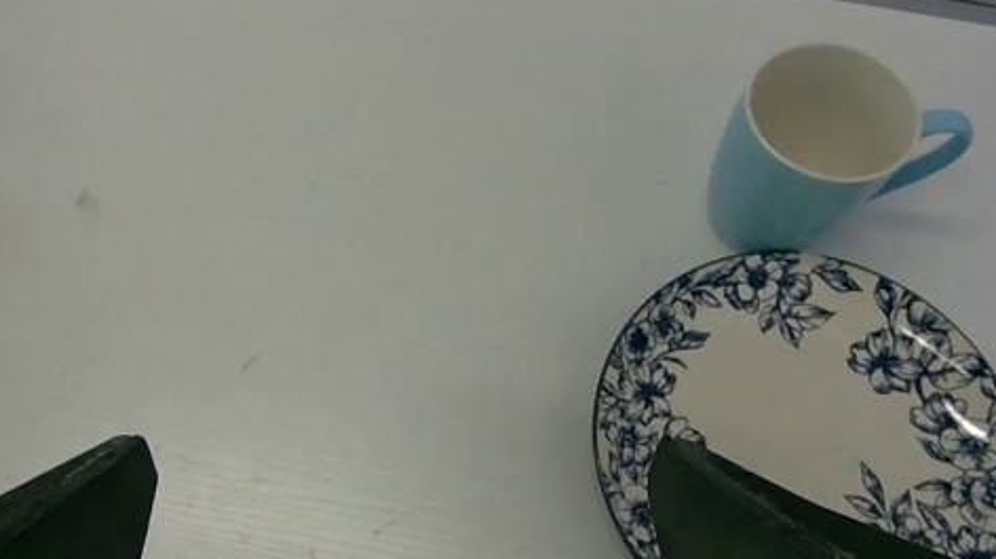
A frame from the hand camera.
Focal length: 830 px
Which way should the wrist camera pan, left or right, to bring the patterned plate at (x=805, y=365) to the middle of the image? Right.
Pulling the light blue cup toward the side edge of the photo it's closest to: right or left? Right.
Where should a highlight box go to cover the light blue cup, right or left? Right.
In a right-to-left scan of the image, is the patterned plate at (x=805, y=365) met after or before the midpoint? Before.
